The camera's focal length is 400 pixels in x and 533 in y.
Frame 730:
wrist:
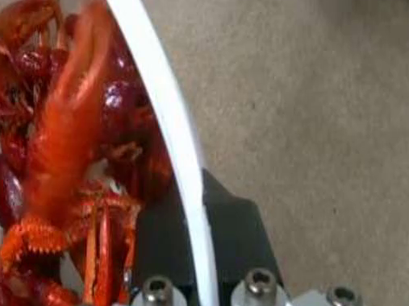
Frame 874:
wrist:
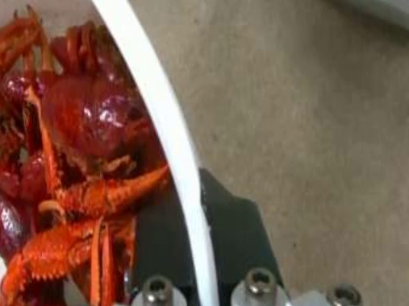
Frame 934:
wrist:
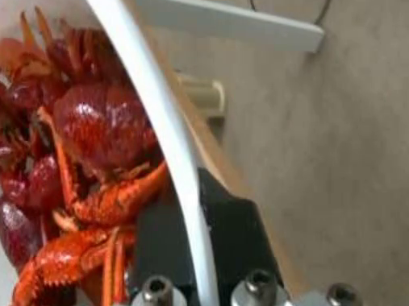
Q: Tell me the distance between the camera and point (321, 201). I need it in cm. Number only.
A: 112.4
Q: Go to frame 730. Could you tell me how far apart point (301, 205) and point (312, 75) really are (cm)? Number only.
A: 18.4
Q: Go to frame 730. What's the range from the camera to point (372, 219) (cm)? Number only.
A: 70.1
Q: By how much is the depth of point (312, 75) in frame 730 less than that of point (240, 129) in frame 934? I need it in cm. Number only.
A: 58.1
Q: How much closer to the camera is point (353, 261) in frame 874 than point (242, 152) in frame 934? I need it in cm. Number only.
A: 66.1
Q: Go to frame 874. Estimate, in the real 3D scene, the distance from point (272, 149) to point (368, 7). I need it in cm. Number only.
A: 23.7
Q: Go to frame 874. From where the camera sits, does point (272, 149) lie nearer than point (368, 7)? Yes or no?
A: No
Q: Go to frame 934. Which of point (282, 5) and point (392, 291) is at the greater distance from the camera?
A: point (282, 5)
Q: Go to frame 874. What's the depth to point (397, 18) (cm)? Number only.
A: 59.7
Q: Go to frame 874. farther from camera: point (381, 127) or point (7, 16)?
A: point (381, 127)
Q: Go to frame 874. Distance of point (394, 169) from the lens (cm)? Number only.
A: 66.5
